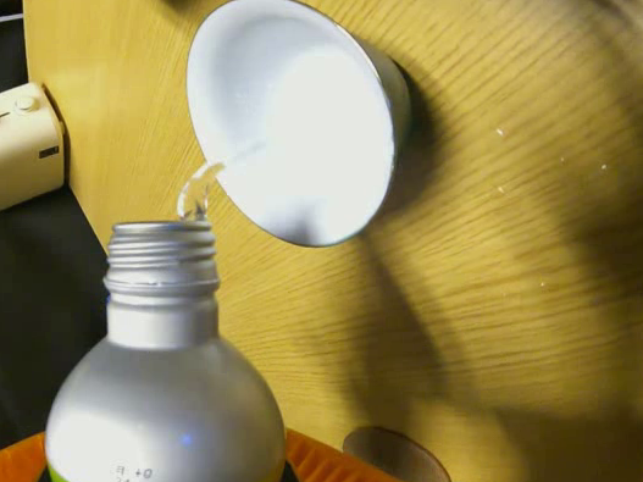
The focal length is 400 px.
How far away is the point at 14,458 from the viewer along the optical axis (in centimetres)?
7.1

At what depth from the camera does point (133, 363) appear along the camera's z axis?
0.08 m

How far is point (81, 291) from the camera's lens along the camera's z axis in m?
0.46

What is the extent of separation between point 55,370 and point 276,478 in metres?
0.46

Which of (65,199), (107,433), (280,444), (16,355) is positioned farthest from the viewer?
(65,199)

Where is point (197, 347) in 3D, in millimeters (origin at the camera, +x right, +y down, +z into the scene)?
(-28, 28, 85)

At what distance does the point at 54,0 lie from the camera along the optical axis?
27.2 centimetres

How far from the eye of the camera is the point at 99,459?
0.203ft

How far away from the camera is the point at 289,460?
0.340ft

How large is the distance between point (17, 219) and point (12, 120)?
0.18 metres

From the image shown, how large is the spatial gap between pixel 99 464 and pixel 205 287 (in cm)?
5.3

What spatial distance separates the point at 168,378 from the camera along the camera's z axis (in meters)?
0.08

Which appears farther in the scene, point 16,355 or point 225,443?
point 16,355

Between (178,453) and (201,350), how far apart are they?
2.8 centimetres

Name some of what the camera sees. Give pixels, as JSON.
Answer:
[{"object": "white teacup", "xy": [295, 121]}, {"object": "water bottle", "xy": [164, 439]}]

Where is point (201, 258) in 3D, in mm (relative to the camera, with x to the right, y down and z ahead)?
(-28, 5, 87)

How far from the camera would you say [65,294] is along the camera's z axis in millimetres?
441

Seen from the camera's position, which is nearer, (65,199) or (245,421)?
(245,421)
